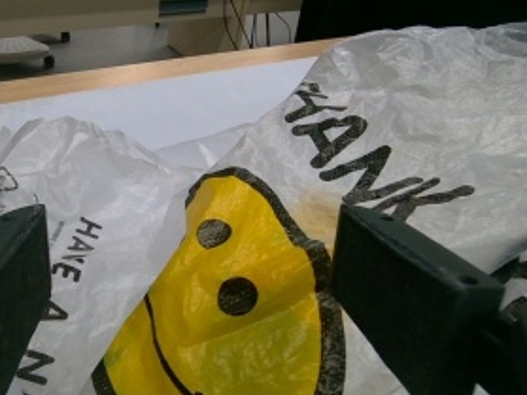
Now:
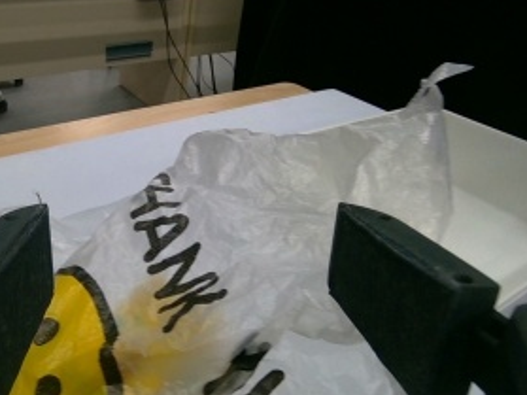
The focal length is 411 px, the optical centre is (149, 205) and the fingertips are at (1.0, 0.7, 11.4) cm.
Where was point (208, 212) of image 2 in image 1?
[396, 112]
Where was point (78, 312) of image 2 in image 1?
[253, 214]
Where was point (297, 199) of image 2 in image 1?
[522, 95]
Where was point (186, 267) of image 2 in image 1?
[373, 172]
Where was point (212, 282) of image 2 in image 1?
[428, 185]
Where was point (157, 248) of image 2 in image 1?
[328, 153]
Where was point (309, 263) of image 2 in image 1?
out of view
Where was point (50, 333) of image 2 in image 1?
[222, 235]
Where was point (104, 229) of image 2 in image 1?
[255, 133]
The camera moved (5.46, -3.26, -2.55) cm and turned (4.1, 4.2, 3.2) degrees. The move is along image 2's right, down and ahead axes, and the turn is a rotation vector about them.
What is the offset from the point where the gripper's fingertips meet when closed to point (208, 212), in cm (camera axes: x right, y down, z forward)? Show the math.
In image 1: (396, 112)
Lens distortion: small
With the camera's turn undone = (396, 112) rotated by (-4.1, -4.2, -3.2) degrees = (349, 133)
Parallax in x = 349 - 208 = 141 px
Pixels from centre = 349 - 149 = 200 px
Depth = (focal length * move right - pixels from centre * move ahead) / parallax = (411 * 5.46 - 200 * (-2.55)) / 141 = (2244.06 - (-510)) / 141 = 2754.06 / 141 = 19.5 cm
Right of the camera = (x - centre x) * depth / focal length = (208 - 149) * 19.5 / 411 = 2.8 cm
Down from the camera = (y - centre y) * depth / focal length = (212 - 205) * 19.5 / 411 = 0.3 cm
From the fingertips = (right, down, depth) - fingertips = (2.8, 0.3, 19.5) - (1.0, 0.7, 11.4) = (1.8, -0.4, 8.1) cm
Is that point where the fingertips would close? no
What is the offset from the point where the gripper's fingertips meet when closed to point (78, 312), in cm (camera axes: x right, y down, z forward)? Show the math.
In image 1: (253, 214)
Lens distortion: small
With the camera's turn undone = (253, 214) rotated by (-4.1, -4.2, -3.2) degrees = (223, 238)
Parallax in x = 223 - 78 = 145 px
Pixels from centre = 223 - 149 = 74 px
Depth = (focal length * move right - pixels from centre * move ahead) / parallax = (411 * 5.46 - 74 * (-2.55)) / 145 = (2244.06 - (-188.7)) / 145 = 2432.76 / 145 = 16.8 cm
Right of the camera = (x - centre x) * depth / focal length = (78 - 149) * 16.8 / 411 = -2.9 cm
Down from the camera = (y - centre y) * depth / focal length = (312 - 205) * 16.8 / 411 = 4.4 cm
From the fingertips = (right, down, depth) - fingertips = (-2.9, 4.4, 16.8) - (1.0, 0.7, 11.4) = (-3.9, 3.7, 5.4) cm
Is that point where the fingertips would close? no
